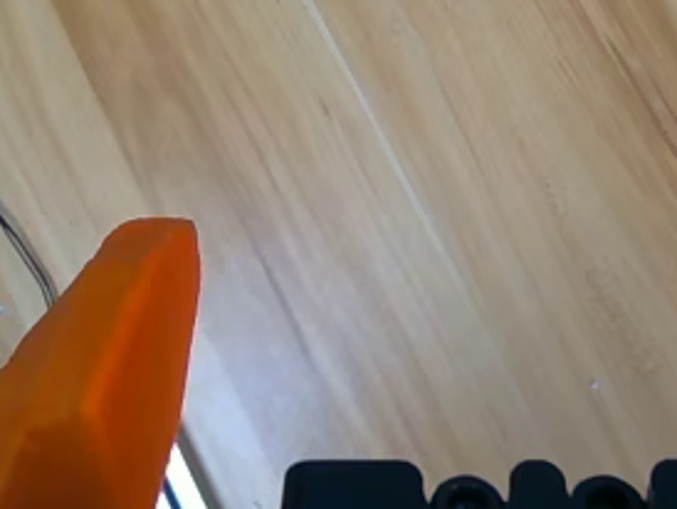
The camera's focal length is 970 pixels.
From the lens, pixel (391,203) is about 0.365 meters away.
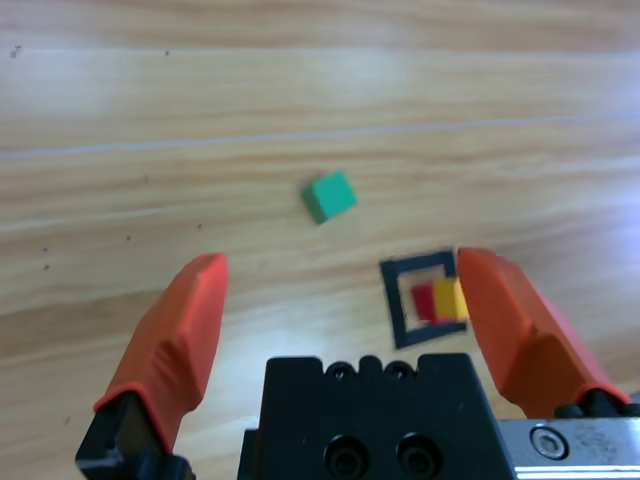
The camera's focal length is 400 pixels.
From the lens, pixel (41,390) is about 0.338 meters away.
